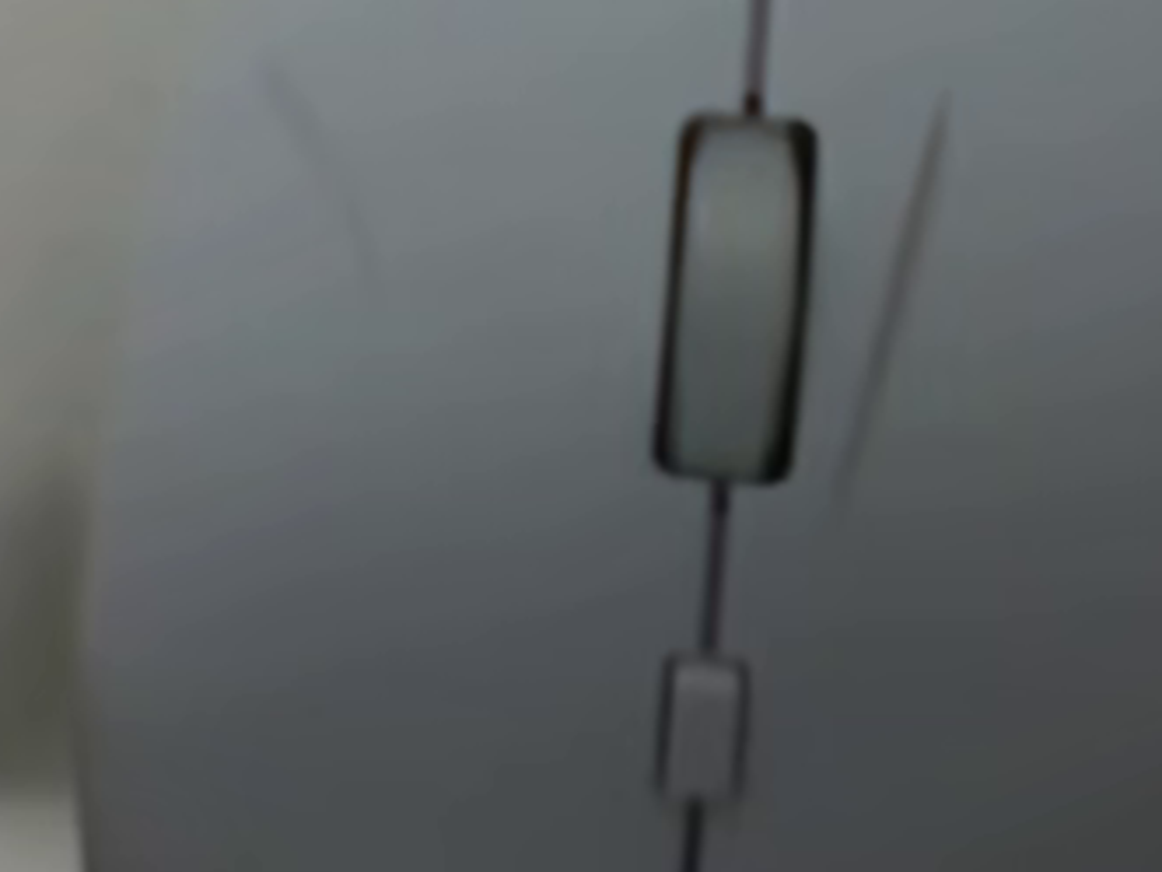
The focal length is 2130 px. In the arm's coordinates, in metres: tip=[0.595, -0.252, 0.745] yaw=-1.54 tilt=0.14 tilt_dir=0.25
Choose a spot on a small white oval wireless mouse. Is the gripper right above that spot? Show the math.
Small white oval wireless mouse: at (715, 425)
Spot straight below the gripper: (608, 678)
Gap right in the picture ≈ 0.005 m
Gap up in the picture ≈ 0.023 m
Picture right, in the arm's axes = (cos(yaw), sin(yaw)) = (cos(-1.54), sin(-1.54)) = (0.031, -1.000)
Picture up, in the arm's axes = (-sin(yaw), cos(yaw)) = (1.000, 0.031)
Move = gap right × picture right + gap up × picture up = 0.005 × (0.031, -1.000) + 0.023 × (1.000, 0.031) = (0.023, -0.004) m
Goal = tip + move = (0.595, -0.252) + (0.023, -0.004) = (0.618, -0.256) m
Distance to move = √(0.023² + (-0.004)²) = 0.023 m
Lined up (within 0.02 m)? 0.023 ≥ 0.02, so no
